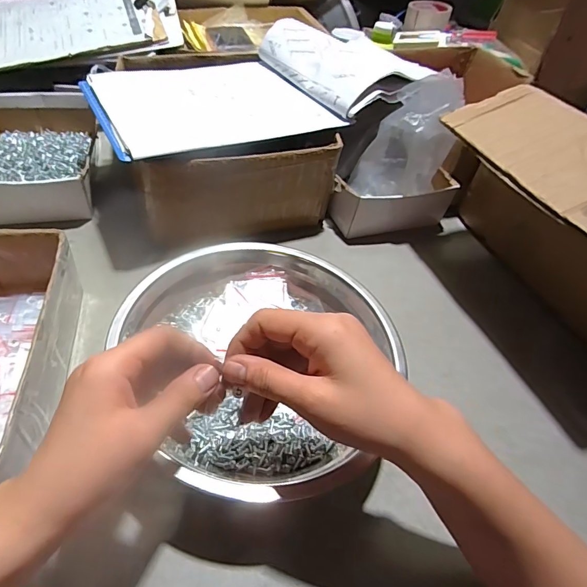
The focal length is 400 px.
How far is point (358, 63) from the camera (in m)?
0.54
